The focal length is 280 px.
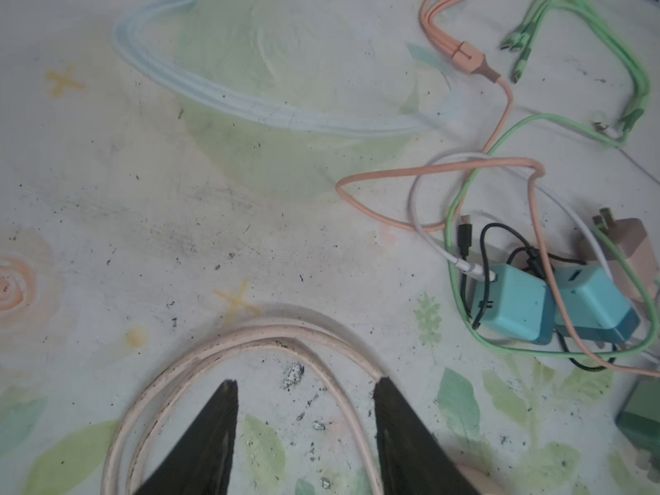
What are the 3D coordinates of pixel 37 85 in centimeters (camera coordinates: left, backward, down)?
(19.9, -16.9, -10.3)

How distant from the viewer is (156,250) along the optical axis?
0.17 m

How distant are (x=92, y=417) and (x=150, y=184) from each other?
0.14 meters

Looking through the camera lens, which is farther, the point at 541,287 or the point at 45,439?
the point at 541,287

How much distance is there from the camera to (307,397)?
18.7 cm

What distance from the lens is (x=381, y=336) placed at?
0.672 ft

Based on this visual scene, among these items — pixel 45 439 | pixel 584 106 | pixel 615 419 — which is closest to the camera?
pixel 45 439

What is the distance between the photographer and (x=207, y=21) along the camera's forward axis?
204 millimetres

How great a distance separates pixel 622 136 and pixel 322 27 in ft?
0.95

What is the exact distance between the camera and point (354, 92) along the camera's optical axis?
0.23 meters

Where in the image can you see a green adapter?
[658,432]

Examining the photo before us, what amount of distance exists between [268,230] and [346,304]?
0.07 meters

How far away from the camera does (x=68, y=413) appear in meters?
0.15

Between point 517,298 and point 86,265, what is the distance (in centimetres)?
28.3

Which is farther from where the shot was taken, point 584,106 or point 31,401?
point 584,106

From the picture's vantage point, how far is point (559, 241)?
25.5 cm

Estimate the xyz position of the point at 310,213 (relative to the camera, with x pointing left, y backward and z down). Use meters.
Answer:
(0.015, -0.204, -0.024)

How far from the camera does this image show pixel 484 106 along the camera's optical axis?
10.08 inches
